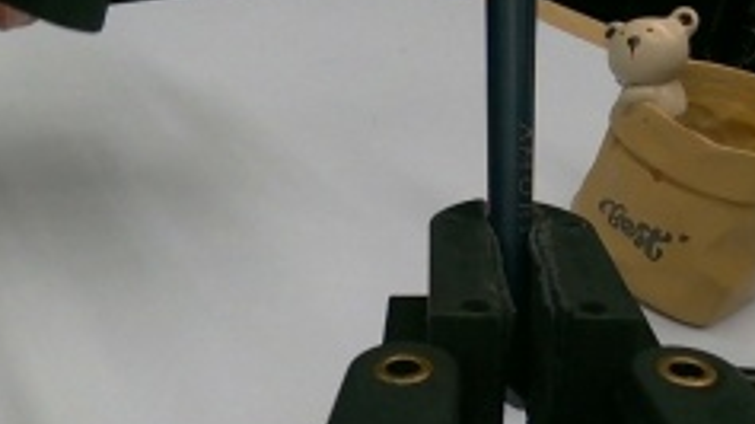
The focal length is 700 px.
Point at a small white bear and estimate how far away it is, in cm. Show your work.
Position in the image: (645, 39)
Edges: (651, 17), (651, 103)
Size in the image = 103 - 17 = 86 px
Physical size ~ 2.9 cm
Depth = focal length * physical size / size in the image = 700 * 2.9 / 86 = 23.6 cm
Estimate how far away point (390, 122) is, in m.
0.38
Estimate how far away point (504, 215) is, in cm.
8.5
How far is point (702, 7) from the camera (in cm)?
150.5
